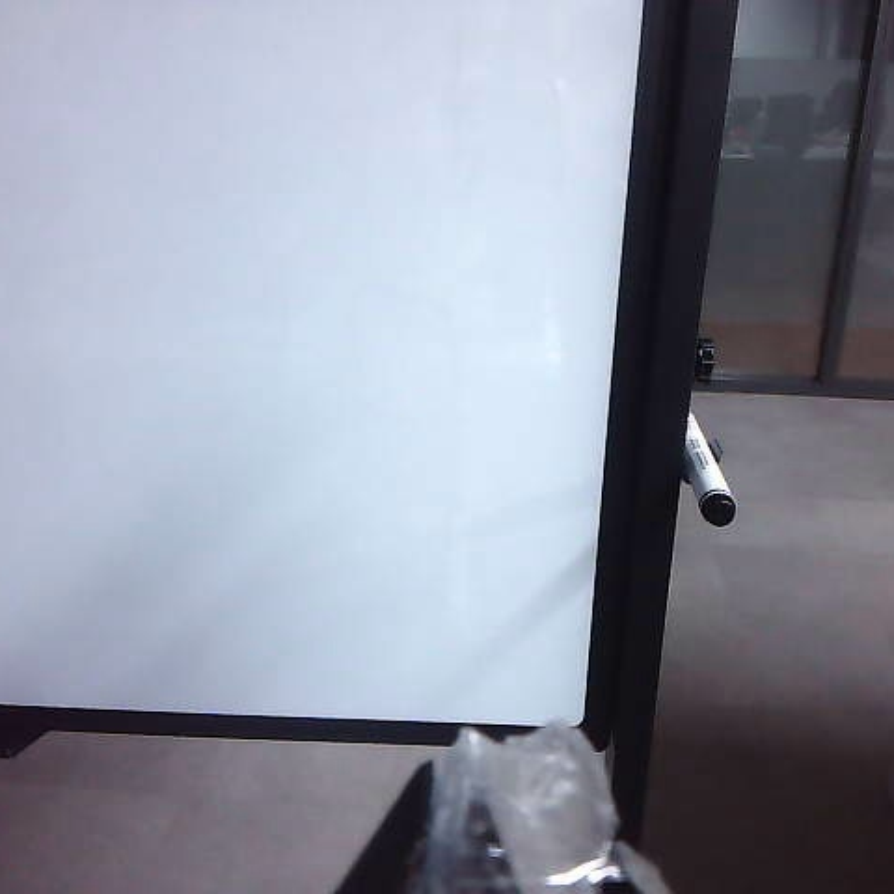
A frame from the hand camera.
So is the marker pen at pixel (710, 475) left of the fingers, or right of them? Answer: right
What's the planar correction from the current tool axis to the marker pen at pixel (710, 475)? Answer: right: 8.9cm, down: 13.7cm
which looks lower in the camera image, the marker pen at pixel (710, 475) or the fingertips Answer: the fingertips
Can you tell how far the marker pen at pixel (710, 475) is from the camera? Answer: 39.4cm
